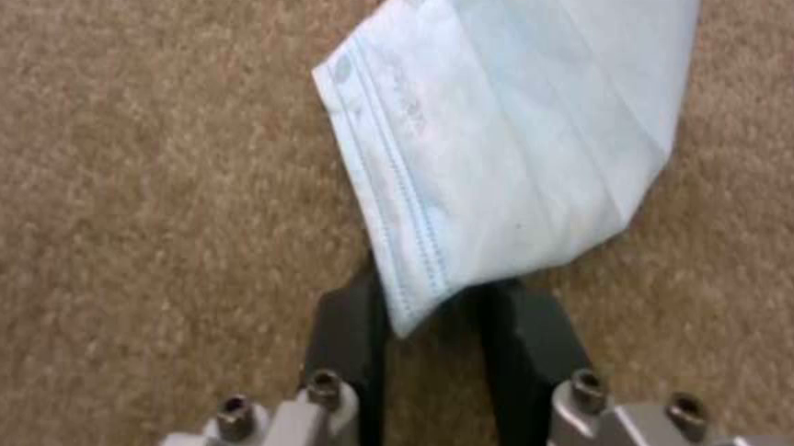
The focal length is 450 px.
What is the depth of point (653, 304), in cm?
13.0
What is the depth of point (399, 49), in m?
0.13
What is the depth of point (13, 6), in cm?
15.8
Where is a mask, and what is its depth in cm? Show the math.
Location: (523, 140)
Endpoints: (347, 171), (689, 62)
Size in pixels = √((689 - 347)² + (171 - 62)²) = 359 px
Actual size ≈ 9.8 cm
Distance from the camera = focal length × actual size / size in pixels = 450 × 9.8 / 359 = 12.3 cm
